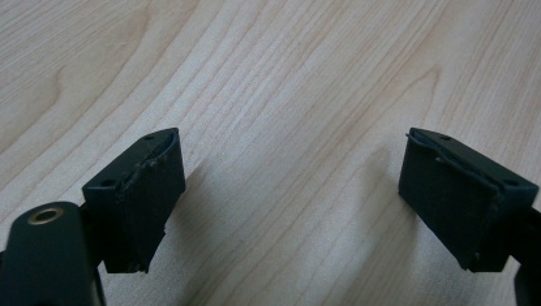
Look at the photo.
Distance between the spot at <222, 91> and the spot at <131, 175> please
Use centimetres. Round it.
They're about 6 cm apart.
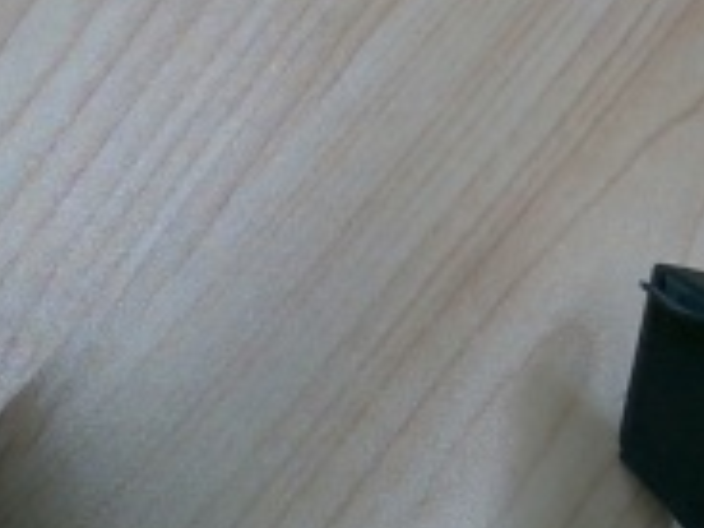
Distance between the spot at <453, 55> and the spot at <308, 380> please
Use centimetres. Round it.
They're about 6 cm apart.
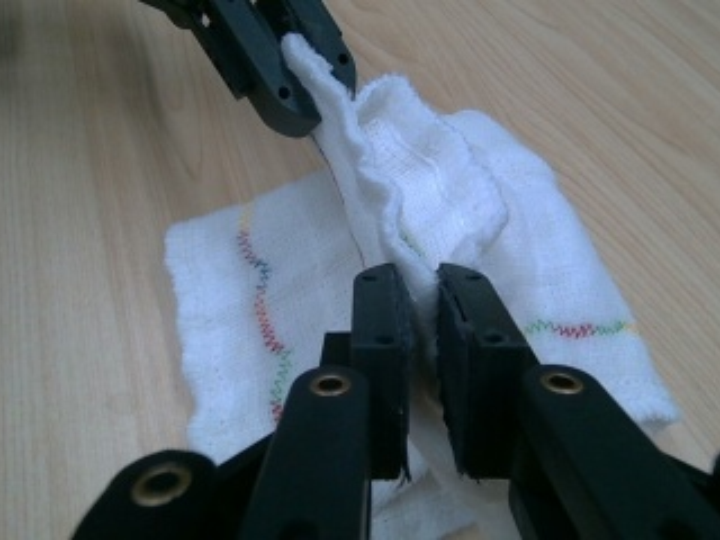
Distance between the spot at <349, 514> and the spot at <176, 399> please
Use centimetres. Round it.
They're about 14 cm apart.
